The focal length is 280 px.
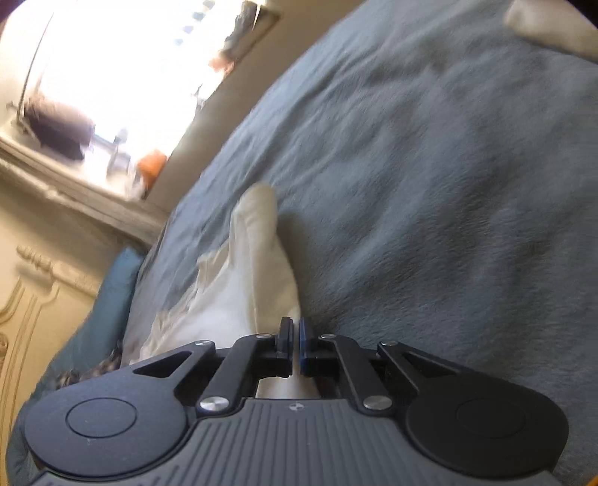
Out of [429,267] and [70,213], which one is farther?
[70,213]

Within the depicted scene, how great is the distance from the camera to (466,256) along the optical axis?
104 millimetres

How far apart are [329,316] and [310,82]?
14.89 inches

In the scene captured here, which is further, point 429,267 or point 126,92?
point 126,92

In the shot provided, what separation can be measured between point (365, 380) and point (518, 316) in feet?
0.21

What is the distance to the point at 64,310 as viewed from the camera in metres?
1.17

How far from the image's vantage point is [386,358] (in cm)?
8.1

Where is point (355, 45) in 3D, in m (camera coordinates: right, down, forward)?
(0.087, -0.308, 0.316)

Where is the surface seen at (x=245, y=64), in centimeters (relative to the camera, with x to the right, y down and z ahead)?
(-25.7, -96.7, 115.1)

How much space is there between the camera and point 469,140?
122 millimetres

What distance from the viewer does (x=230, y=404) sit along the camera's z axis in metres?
0.06

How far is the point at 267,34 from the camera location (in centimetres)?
103.9

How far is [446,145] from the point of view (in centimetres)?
13.4

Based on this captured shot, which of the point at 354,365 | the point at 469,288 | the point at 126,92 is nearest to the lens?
the point at 354,365

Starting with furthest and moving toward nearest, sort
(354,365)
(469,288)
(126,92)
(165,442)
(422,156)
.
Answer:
(126,92), (422,156), (469,288), (354,365), (165,442)

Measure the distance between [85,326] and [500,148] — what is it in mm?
1359

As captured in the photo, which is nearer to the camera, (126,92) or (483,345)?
(483,345)

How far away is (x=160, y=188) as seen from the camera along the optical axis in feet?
5.36

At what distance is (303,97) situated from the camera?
36.1cm

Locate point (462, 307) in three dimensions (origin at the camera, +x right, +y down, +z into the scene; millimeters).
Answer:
(67, 21, 97)

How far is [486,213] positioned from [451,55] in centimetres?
16.0

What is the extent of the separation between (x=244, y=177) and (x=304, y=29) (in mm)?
1170

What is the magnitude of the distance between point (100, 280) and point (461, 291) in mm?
1861
